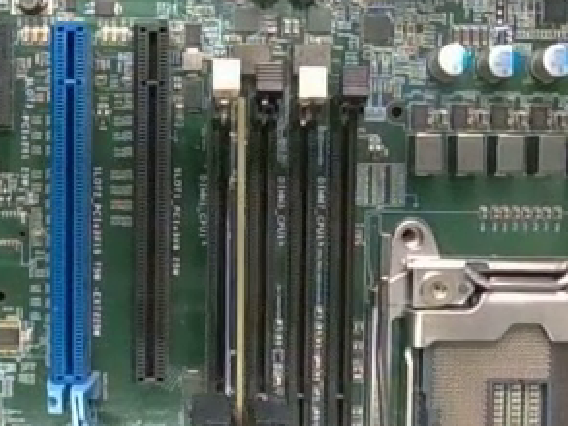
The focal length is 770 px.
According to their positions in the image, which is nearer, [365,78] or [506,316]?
[365,78]

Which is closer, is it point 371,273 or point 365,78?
point 365,78

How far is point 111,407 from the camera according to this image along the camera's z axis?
7.81 inches

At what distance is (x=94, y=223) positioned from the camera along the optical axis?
0.638 ft

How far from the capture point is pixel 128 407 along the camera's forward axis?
7.83 inches

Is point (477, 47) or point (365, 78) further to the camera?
point (477, 47)

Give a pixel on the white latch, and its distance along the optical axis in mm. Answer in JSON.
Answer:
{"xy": [229, 76], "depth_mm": 178}

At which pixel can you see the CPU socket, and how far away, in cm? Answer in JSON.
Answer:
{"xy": [524, 380], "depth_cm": 20.8}

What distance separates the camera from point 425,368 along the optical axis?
0.672 feet

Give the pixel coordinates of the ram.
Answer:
(239, 254)

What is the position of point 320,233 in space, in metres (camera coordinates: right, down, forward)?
(0.009, 0.005, 0.200)

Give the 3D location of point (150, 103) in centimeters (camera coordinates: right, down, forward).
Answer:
(-3.3, -2.7, 18.7)

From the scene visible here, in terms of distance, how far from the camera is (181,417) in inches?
7.89

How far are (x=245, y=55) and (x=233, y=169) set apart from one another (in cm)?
2.9

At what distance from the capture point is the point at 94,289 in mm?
195

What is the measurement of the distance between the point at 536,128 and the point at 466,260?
39mm

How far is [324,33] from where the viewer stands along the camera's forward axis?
19.8cm

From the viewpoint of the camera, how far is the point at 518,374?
0.682ft

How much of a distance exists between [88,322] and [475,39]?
0.123m
